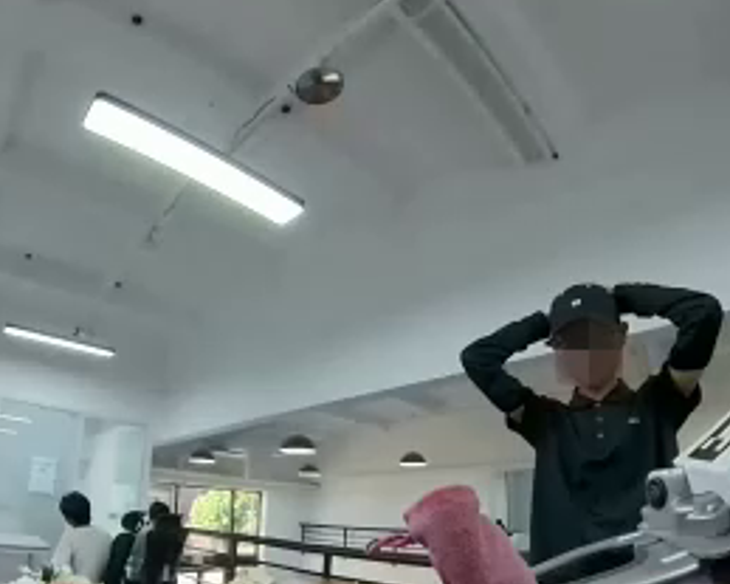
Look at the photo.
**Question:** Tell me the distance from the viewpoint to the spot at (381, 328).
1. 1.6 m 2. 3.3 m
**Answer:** 2

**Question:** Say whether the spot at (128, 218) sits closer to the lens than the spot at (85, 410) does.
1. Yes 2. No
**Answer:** 1

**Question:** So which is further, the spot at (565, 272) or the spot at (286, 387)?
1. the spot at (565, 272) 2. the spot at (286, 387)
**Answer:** 2

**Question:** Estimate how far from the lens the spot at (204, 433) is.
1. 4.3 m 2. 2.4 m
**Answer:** 1

